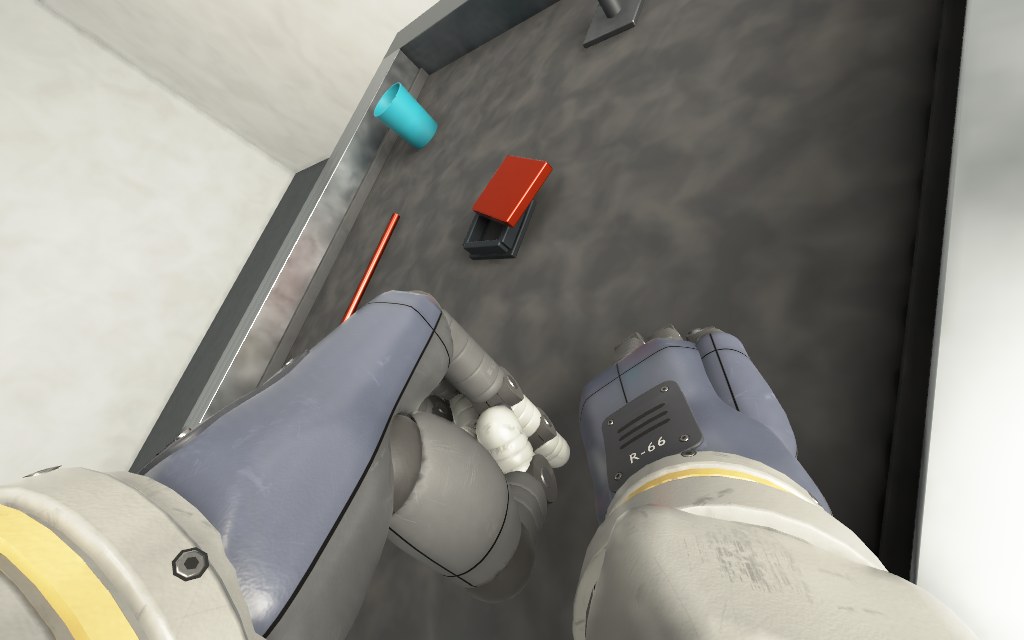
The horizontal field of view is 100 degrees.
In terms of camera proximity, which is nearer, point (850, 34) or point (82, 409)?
point (850, 34)

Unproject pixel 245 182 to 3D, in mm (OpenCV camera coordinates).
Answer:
(-3022, -1559, 4890)

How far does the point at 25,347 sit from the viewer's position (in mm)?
3794

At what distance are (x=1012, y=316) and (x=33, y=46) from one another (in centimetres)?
604.7

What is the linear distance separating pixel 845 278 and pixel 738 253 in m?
0.064

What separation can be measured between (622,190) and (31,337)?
554.3 cm

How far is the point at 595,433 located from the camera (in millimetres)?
174

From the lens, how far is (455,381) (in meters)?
0.153

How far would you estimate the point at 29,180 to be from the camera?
374.4 cm

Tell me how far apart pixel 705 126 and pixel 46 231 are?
5564mm

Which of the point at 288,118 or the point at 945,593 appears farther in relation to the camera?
the point at 288,118

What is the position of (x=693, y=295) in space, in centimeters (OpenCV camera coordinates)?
(12.8, -1.7, 30.5)

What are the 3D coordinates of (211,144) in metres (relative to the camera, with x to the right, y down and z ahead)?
(-3.235, -1.889, 4.643)

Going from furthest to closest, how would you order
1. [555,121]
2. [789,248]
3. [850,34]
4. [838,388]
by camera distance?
[555,121]
[850,34]
[789,248]
[838,388]

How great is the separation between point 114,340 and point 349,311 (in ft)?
16.751

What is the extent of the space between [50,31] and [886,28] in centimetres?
599.0

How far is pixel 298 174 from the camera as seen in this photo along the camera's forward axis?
5.143m

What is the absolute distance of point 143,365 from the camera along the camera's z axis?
4.369 meters

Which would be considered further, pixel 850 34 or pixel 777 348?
pixel 850 34

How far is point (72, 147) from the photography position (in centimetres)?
391.3

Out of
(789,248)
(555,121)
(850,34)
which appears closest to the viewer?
(789,248)

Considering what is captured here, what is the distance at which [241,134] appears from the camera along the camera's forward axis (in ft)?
15.668

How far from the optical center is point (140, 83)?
420.8 cm
